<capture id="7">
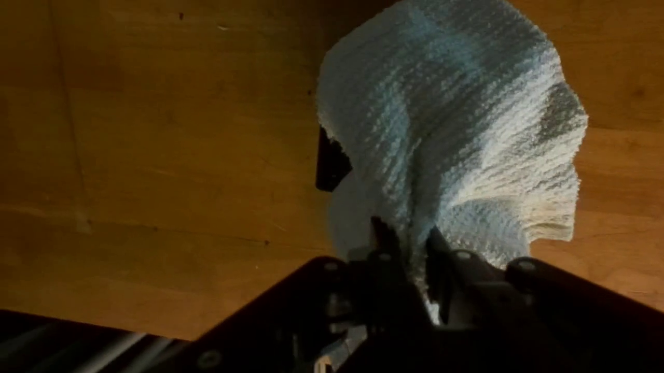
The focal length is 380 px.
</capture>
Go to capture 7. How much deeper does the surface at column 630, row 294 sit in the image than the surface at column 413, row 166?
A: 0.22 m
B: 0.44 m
A: 0.22 m
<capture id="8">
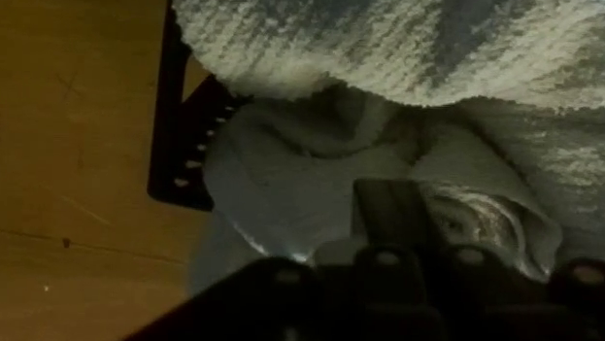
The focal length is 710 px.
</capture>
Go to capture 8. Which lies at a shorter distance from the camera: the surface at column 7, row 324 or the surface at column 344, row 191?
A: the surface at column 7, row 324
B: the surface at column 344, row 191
B: the surface at column 344, row 191
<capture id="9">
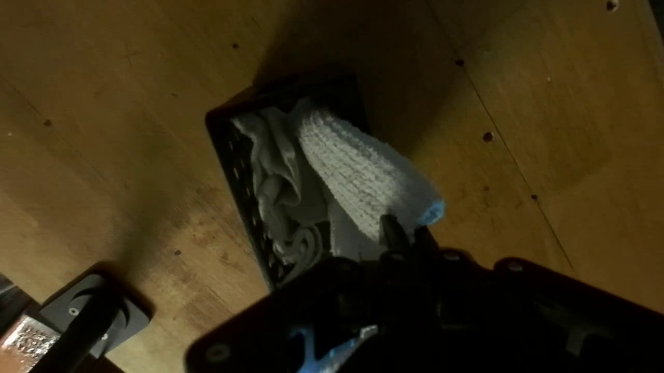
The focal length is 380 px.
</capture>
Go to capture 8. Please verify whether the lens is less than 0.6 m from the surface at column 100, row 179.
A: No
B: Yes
B: Yes
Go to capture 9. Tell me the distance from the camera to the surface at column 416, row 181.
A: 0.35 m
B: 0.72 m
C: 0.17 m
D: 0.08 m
C: 0.17 m
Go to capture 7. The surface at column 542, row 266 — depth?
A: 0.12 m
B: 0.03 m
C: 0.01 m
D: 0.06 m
A: 0.12 m
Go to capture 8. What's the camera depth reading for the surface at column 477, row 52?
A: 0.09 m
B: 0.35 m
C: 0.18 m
C: 0.18 m
